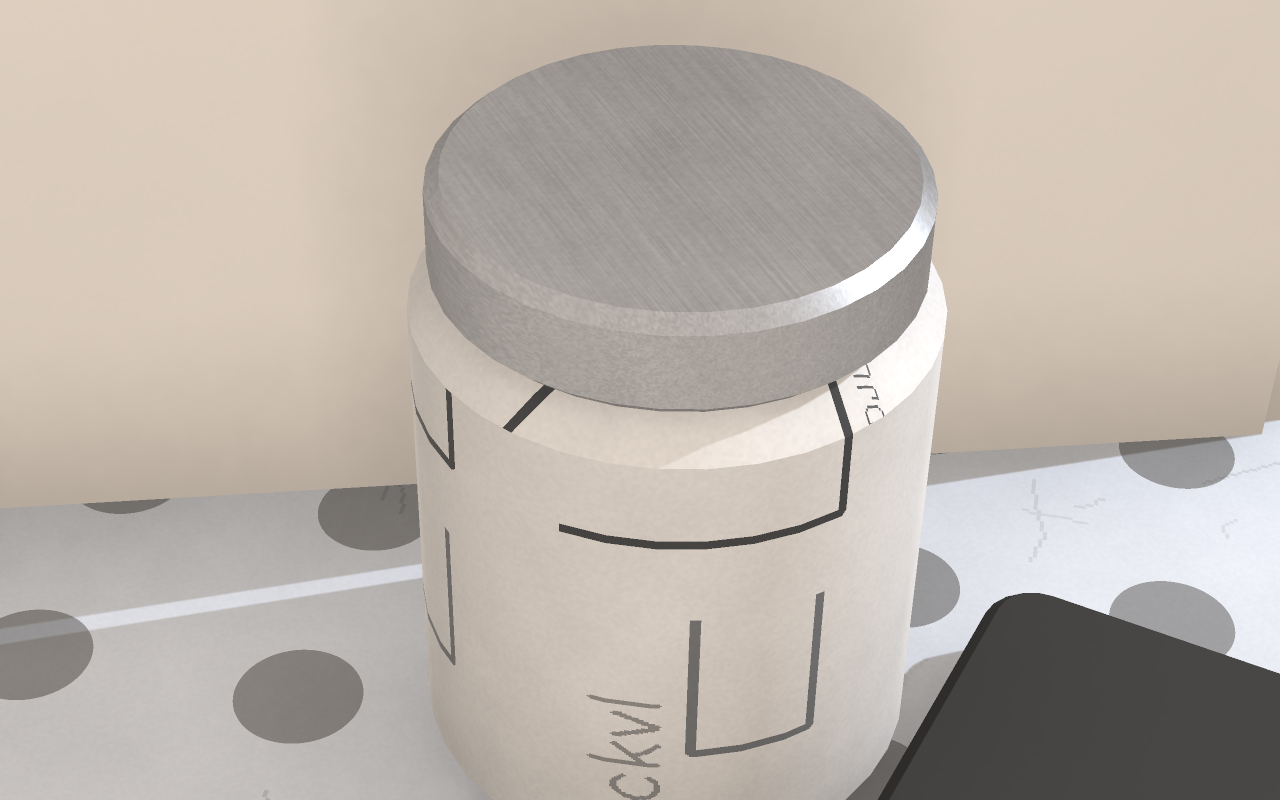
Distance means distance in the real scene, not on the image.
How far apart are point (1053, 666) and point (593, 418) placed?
10.0 centimetres

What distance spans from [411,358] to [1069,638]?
0.113 meters

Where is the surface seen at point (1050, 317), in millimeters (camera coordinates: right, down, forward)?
(68, -14, 391)

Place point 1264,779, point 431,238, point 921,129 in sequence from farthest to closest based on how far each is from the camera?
1. point 921,129
2. point 1264,779
3. point 431,238

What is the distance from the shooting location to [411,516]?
392 mm

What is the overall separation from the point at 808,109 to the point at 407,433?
0.110 meters

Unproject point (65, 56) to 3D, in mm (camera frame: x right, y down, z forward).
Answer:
(-83, -50, 341)

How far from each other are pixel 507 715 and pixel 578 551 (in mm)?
37

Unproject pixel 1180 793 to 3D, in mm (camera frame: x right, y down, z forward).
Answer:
(76, 55, 331)

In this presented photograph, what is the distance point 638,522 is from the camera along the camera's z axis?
290mm

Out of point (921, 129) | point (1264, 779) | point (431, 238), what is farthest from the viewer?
point (921, 129)

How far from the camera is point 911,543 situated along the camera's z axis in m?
0.319

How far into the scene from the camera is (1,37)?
0.338m

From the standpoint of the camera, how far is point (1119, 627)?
1.170 ft

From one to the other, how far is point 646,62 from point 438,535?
0.070 m

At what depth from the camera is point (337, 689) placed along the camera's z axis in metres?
0.361

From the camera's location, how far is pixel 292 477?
39.5 cm

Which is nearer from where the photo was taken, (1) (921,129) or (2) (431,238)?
(2) (431,238)

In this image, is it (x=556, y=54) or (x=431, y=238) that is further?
(x=556, y=54)

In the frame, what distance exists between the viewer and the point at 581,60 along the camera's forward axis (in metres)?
0.320

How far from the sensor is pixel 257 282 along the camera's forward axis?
0.369 meters

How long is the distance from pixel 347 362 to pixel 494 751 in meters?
0.080
